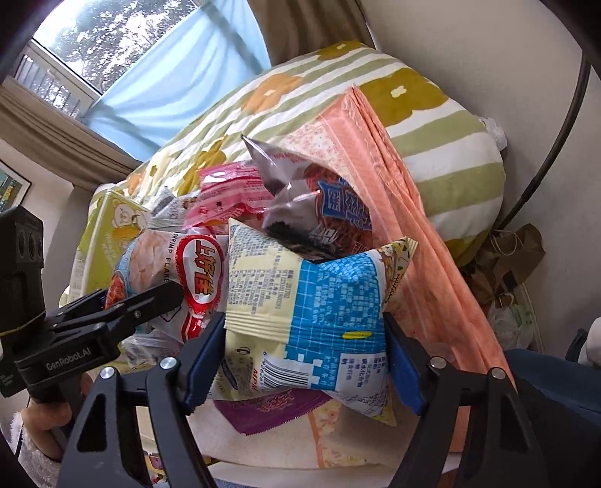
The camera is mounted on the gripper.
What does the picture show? A black gripper is at a pile of colorful packaged goods, with patterned bedding and a window behind.
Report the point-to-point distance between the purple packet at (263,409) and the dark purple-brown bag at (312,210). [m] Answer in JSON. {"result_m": 0.163}
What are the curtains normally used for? Covering a window
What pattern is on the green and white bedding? It has stripes with large flowers.
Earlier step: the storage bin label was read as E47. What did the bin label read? The bin label read E47.
